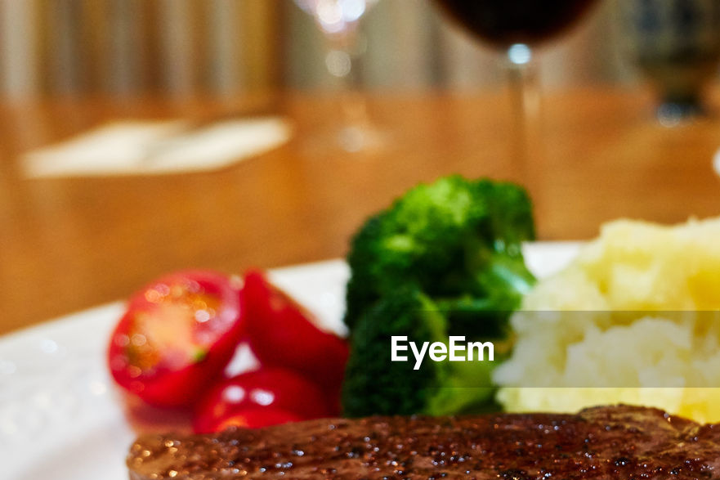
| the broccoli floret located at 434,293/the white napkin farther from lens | The white napkin |
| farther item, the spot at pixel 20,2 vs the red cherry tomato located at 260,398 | The spot at pixel 20,2 |
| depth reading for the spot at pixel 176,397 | 13.8 inches |
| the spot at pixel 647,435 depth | 10.9 inches |
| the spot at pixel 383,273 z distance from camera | 13.1 inches |
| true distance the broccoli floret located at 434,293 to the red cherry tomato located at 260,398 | 1.8 inches |
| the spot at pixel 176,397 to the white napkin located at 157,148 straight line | 12.5 inches |
